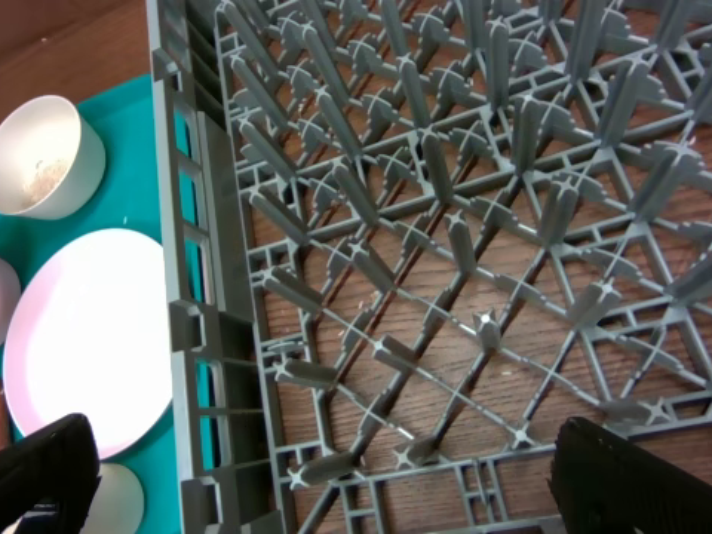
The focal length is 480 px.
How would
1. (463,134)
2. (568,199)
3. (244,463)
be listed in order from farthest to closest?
(463,134)
(244,463)
(568,199)

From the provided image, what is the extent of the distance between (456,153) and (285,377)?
0.662ft

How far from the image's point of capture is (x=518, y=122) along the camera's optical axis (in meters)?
0.277

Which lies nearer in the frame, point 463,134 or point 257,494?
point 257,494

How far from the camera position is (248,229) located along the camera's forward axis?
37.2cm

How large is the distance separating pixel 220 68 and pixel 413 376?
311 mm

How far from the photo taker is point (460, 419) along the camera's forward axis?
302 mm

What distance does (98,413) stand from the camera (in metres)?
0.373

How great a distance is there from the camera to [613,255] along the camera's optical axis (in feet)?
0.954

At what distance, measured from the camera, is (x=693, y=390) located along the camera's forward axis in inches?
10.57

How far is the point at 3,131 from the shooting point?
1.416ft

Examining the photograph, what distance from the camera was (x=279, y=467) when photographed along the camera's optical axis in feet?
1.023

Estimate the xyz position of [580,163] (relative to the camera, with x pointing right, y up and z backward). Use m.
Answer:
(0.144, 0.066, -0.318)

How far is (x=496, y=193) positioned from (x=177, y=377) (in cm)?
23.5

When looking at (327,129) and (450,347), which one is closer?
(450,347)

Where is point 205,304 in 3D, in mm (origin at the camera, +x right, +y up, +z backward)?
(-93, -23, -291)

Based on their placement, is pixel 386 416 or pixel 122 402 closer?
pixel 386 416

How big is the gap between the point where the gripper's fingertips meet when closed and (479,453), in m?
0.227

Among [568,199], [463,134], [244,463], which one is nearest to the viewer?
[568,199]

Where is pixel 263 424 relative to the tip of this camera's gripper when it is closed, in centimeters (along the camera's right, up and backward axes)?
(-5.7, -7.4, -23.3)

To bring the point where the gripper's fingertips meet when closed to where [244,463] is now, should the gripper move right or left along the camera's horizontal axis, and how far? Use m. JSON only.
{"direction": "left", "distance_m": 0.062}

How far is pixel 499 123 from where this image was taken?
13.64 inches

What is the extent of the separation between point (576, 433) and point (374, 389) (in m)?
0.235

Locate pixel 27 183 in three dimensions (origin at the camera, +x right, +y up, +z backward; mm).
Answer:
(-323, 82, -449)

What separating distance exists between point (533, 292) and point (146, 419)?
289 millimetres

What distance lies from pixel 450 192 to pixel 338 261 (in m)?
0.090

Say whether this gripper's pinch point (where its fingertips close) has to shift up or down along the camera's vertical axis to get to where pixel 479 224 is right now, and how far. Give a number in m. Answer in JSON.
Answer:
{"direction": "up", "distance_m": 0.063}
